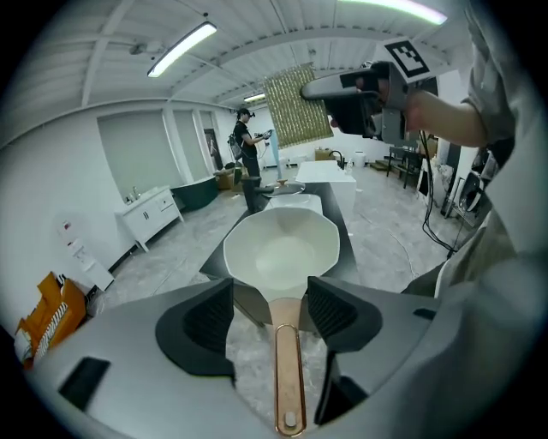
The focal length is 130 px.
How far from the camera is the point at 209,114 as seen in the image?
3396 millimetres

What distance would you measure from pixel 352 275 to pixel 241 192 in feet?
10.761

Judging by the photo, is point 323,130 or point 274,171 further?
point 274,171

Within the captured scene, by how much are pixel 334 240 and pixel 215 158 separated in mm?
4774

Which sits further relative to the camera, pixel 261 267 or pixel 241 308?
pixel 241 308

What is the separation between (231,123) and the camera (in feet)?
14.028

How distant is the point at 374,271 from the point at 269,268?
3.903ft

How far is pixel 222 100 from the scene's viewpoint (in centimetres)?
296.8

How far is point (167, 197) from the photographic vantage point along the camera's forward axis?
207.2cm

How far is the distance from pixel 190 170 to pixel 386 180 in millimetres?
5356

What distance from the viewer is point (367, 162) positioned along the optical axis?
4.526 metres

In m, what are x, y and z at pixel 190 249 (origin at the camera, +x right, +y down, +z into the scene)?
(-1.196, 0.468, 1.674)

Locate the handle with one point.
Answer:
(289, 377)

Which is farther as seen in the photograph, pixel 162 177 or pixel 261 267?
pixel 162 177

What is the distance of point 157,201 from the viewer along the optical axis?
1.877m

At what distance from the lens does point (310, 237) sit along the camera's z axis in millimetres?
411

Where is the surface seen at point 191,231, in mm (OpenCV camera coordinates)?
(-1445, 251, 2076)

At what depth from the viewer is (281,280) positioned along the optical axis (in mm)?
329
